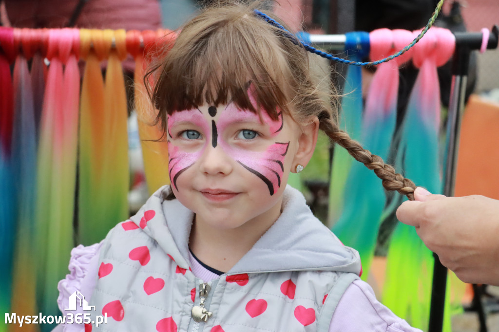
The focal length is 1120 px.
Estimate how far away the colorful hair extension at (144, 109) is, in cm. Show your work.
Opposite edges: (150, 31), (150, 194)
Physical span ≈ 15.9 cm
Span in the image = 194 − 31 = 163 px
Distance from the camera = focal length × physical span / span in the image = 1120 × 15.9 / 163 = 109.3 cm
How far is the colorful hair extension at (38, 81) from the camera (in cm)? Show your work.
Opposite edges: (38, 42), (38, 140)
Physical span ≈ 9.5 cm
Span in the image = 140 − 42 = 98 px
Distance from the camera = focal length × physical span / span in the image = 1120 × 9.5 / 98 = 108.6 cm
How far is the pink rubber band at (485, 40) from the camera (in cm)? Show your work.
Opposite edges: (485, 27), (483, 52)
Physical span ≈ 2.3 cm
Span in the image = √((485 − 483)² + (52 − 27)²) = 25 px
Distance from the camera = focal length × physical span / span in the image = 1120 × 2.3 / 25 = 103.0 cm
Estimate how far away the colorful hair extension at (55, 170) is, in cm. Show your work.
Opposite edges: (63, 28), (49, 315)
Physical span ≈ 27.6 cm
Span in the image = √((63 − 49)² + (315 − 28)²) = 287 px
Distance from the camera = focal length × physical span / span in the image = 1120 × 27.6 / 287 = 107.7 cm
